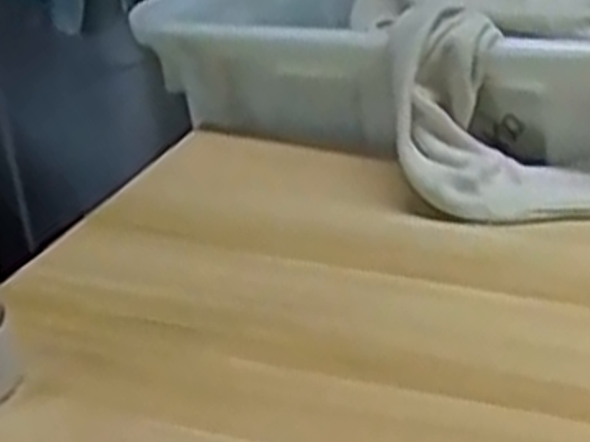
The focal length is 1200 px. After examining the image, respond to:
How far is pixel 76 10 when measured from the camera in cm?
141.4

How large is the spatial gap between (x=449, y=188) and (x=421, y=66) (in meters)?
0.109

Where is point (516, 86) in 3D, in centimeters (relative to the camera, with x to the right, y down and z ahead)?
(19.0, -11.5, 102.1)

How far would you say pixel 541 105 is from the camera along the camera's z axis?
1.027m

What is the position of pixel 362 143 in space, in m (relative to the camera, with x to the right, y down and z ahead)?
(0.064, -0.072, 1.128)

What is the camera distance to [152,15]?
1245 mm

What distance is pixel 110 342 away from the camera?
781 mm

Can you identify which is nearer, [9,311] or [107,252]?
[9,311]

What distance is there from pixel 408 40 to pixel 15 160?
0.849m

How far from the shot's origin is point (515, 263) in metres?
0.936

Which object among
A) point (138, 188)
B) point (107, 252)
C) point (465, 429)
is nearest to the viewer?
point (465, 429)

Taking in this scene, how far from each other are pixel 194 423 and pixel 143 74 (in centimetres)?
89.0

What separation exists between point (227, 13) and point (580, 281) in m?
0.588

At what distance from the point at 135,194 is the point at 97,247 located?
0.418 ft

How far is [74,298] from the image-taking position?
81.5cm

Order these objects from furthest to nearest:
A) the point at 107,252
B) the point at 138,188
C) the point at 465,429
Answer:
the point at 138,188 > the point at 107,252 > the point at 465,429

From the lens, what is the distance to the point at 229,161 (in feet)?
3.559

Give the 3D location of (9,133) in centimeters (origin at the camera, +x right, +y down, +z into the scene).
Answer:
(-39.0, -11.8, 168.0)

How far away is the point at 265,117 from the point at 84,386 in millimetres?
465

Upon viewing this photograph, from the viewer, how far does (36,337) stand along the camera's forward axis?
761 millimetres

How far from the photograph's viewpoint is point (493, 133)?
3.490 feet

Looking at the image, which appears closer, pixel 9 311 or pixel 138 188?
pixel 9 311

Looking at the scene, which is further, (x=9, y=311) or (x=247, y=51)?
(x=247, y=51)
